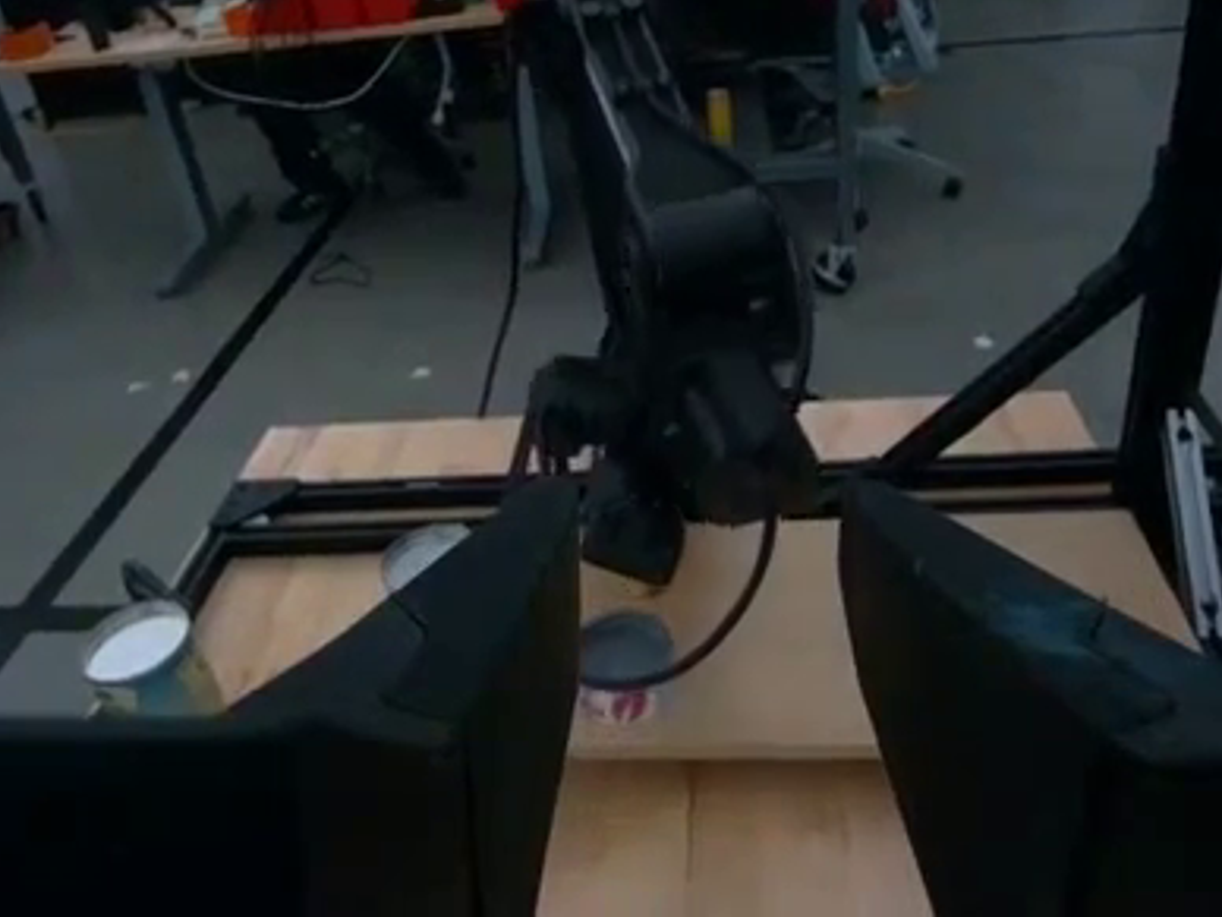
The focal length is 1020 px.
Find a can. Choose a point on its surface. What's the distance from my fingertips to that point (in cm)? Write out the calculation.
Where the fingertips would meet: pixel (731, 538), depth ≈ 11.0 cm
Can: pixel (149, 679), depth ≈ 61.7 cm
Ahead = object depth - fingertip depth = 61.7 - 11.0 = 50.7 cm
Right of the fingertips ≈ -30.6 cm
Down from the fingertips ≈ 17.5 cm
Straight-line distance = √(ahead² + right² + down²) = √(50.7² + (-30.6)² + 17.5²) = 61.8 cm
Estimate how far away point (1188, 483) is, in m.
0.699
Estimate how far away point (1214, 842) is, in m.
0.050
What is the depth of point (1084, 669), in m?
0.066
